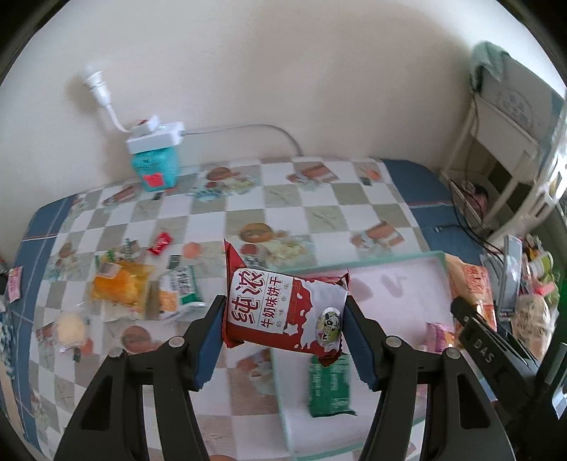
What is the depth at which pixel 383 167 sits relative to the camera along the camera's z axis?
448mm

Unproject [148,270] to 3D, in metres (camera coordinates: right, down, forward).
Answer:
(-0.174, 0.034, 0.243)

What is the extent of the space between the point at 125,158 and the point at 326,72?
470 millimetres

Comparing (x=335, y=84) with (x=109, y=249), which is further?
(x=335, y=84)

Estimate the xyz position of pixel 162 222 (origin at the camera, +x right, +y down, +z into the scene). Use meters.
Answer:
(-0.215, -0.038, 0.347)

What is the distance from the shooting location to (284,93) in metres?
0.35

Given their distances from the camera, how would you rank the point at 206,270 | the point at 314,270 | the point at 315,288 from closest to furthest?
the point at 315,288 → the point at 314,270 → the point at 206,270

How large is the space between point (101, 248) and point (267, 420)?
399 mm

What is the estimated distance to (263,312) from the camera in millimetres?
99

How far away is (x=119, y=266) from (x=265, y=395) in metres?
0.24

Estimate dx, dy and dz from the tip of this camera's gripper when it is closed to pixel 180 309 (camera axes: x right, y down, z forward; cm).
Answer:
(-12.4, 4.5, 10.6)

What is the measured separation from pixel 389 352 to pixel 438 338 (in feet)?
0.77

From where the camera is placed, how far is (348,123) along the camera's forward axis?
414mm

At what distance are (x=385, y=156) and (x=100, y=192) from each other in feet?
2.44

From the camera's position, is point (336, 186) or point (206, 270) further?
point (336, 186)

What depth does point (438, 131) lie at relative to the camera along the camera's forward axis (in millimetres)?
420

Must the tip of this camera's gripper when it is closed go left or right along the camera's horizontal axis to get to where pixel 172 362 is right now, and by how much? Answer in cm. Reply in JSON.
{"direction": "left", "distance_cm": 3.6}

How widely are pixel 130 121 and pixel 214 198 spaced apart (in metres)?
0.26

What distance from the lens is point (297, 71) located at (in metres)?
0.31

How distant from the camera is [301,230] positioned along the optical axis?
34.7 centimetres

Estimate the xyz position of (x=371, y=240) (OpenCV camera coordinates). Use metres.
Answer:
(0.148, -0.005, 0.340)

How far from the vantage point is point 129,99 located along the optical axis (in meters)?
0.27

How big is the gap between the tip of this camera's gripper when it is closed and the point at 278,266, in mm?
178

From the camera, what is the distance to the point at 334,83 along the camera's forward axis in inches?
13.15

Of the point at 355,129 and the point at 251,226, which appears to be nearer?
the point at 251,226

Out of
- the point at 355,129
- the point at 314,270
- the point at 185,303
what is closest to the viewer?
the point at 185,303

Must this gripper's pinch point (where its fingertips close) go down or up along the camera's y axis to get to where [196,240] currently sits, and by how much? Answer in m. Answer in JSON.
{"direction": "up", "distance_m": 0.040}
